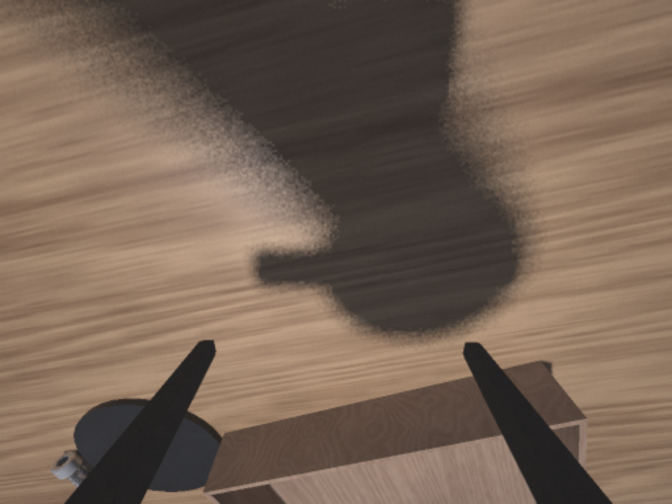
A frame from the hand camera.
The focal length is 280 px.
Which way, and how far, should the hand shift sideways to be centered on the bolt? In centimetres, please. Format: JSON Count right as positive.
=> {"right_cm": -16.4}
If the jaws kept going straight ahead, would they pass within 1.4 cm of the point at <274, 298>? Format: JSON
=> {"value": false}
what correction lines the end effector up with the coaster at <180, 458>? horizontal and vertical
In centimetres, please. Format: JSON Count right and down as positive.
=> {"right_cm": -9.8, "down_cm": 13.0}
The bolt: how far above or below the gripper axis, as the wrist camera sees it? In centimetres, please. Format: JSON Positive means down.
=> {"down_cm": 13.3}
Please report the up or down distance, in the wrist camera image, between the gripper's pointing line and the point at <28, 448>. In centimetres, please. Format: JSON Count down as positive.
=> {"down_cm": 12.9}
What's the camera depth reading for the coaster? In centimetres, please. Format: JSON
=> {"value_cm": 17.6}
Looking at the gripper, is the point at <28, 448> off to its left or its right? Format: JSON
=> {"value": "left"}
